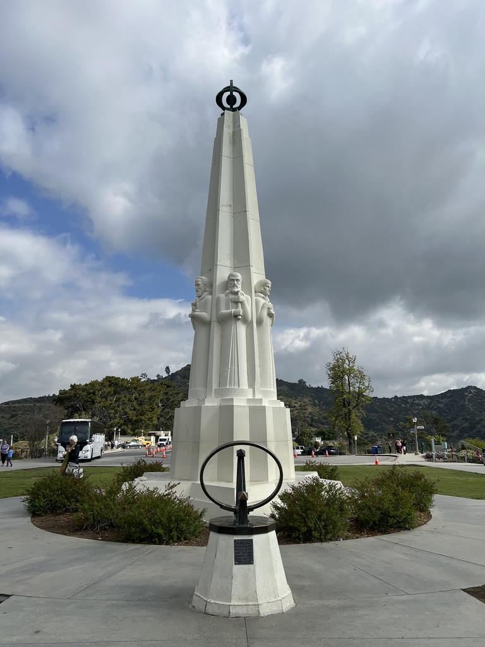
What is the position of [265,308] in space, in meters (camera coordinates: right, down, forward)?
(0.61, -0.41, 11.80)

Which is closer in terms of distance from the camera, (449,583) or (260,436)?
(449,583)

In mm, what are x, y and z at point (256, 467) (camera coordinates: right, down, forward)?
(301, 3185, 9844)

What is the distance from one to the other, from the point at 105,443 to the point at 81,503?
58678 mm

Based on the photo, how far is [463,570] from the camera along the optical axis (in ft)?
18.9

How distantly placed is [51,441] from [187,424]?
215 feet

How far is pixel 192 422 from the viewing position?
10.6 metres

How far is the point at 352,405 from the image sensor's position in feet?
163

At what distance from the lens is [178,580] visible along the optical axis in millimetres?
5348

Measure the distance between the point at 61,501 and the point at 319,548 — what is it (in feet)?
20.1

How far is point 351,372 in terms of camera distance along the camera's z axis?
166ft

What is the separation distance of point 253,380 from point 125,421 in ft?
205

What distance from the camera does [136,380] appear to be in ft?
224

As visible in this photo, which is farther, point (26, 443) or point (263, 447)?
point (26, 443)

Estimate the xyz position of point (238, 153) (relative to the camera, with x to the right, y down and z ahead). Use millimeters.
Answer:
(-121, -5018, 13141)

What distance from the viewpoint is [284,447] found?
34.9ft

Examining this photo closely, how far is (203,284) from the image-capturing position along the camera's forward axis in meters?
12.0

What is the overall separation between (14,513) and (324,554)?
7646 mm

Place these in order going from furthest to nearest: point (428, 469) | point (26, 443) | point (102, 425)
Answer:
point (26, 443) > point (102, 425) > point (428, 469)

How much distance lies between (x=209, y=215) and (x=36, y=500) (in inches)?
338

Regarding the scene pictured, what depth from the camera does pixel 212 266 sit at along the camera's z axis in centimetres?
1226

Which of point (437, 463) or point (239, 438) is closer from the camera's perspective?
point (239, 438)

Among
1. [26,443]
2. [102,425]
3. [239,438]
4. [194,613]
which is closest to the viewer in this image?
[194,613]
